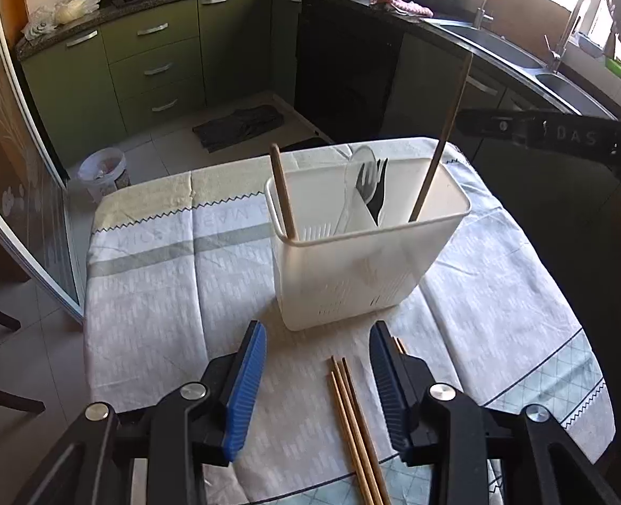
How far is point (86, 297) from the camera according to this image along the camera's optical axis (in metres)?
0.32

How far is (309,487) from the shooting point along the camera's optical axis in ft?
0.78

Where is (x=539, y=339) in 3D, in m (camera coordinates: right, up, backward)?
(0.289, -0.110, -0.330)

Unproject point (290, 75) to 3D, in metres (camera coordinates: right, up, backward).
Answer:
(-0.107, 0.931, -1.546)

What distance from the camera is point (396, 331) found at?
1.079 ft

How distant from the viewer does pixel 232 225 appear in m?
0.39

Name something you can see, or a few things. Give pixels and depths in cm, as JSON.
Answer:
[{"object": "table", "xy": [150, 275], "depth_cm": 34.5}, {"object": "fork", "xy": [368, 185], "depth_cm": 25.1}, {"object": "white caddy", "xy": [362, 264], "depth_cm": 23.5}]

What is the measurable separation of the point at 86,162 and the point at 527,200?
5.706 ft

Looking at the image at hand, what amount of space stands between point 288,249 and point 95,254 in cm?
30.4

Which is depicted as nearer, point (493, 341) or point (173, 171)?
point (493, 341)

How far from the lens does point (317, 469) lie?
24.6 cm

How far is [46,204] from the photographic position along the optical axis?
0.98 m

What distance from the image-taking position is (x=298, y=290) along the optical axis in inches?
9.56

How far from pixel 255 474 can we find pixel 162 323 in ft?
0.59

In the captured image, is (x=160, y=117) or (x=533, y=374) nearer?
(x=533, y=374)

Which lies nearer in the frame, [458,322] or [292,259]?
[292,259]

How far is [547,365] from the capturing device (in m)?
0.31

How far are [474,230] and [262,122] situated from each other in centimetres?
153.3
